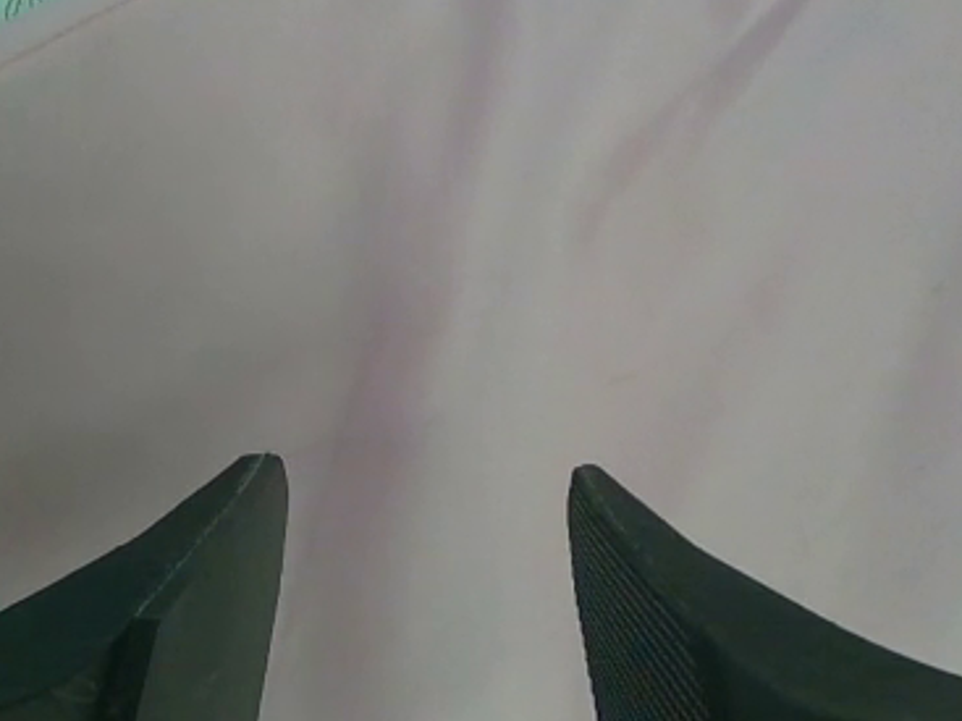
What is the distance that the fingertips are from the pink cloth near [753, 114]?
117 millimetres

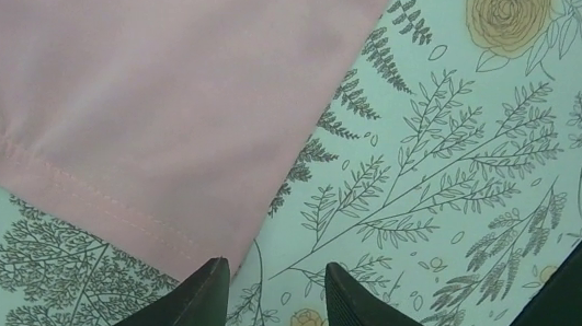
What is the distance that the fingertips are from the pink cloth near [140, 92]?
92 millimetres

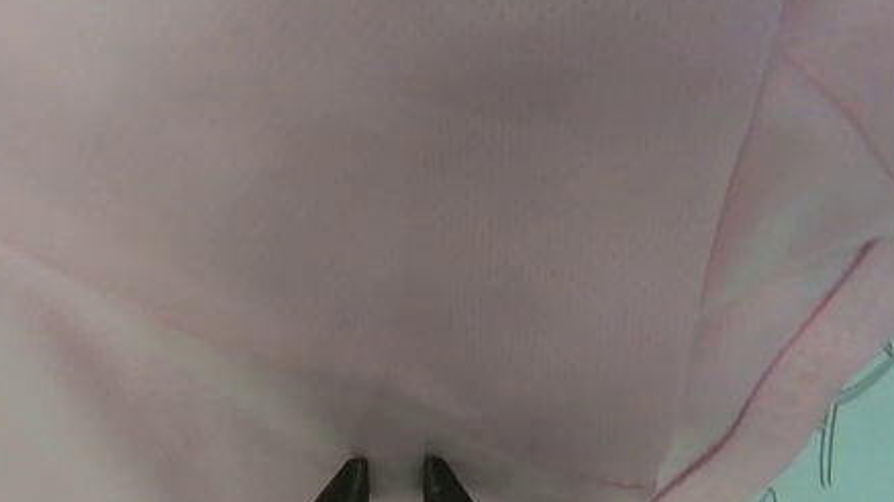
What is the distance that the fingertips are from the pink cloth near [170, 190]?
64 millimetres

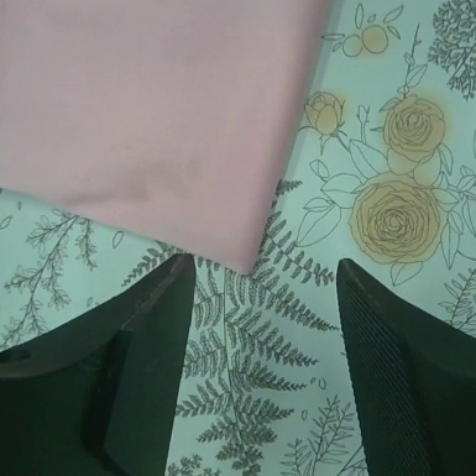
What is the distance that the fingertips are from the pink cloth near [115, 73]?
134 millimetres

